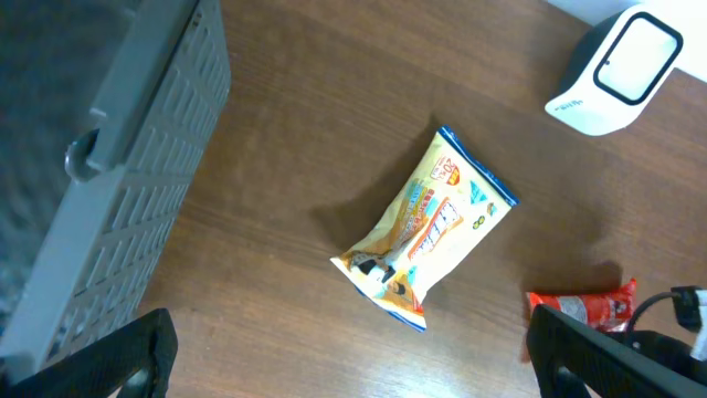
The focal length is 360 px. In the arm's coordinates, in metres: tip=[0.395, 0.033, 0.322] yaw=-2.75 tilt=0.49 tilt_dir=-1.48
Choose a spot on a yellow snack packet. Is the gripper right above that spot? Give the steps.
Yellow snack packet: at (453, 202)
Where the gripper would land: (309, 231)
Offset right in the picture ≈ 0.164 m
Offset up in the picture ≈ 0.035 m
Picture right, in the arm's axes = (cos(yaw), sin(yaw)) = (cos(-2.75), sin(-2.75)) = (-0.924, -0.382)
Picture up, in the arm's axes = (-sin(yaw), cos(yaw)) = (0.382, -0.924)
Move = offset right × picture right + offset up × picture up = 0.164 × (-0.924, -0.382) + 0.035 × (0.382, -0.924) = (-0.138, -0.095) m
New position = tip + move = (0.395, 0.033) + (-0.138, -0.095) = (0.257, -0.062) m
Distance to move = √((-0.138)² + (-0.095)²) = 0.168 m
Lined up (within 0.02 m)? 0.168 ≥ 0.02, so no
